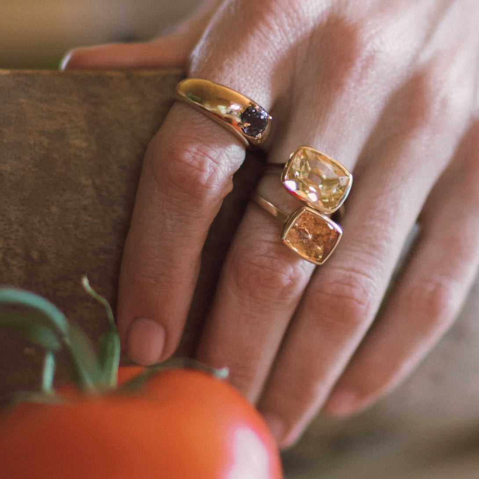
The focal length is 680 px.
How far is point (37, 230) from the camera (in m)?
0.135
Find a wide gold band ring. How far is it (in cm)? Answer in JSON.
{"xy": [226, 108], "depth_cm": 13.3}
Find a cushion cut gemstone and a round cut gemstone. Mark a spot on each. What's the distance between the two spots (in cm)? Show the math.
Cushion cut gemstone: pixel (317, 179), depth: about 13.7 cm
Round cut gemstone: pixel (254, 121), depth: about 13.6 cm
Offset across the image: about 1.7 cm
Depth offset = 13.7 - 13.6 = 0.1 cm
Total distance = sqrt(offset across the image^2 + depth offset^2) = sqrt(1.7^2 + 0.1^2) = 1.7 cm
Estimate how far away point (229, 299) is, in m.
0.141
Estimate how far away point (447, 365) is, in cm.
18.2
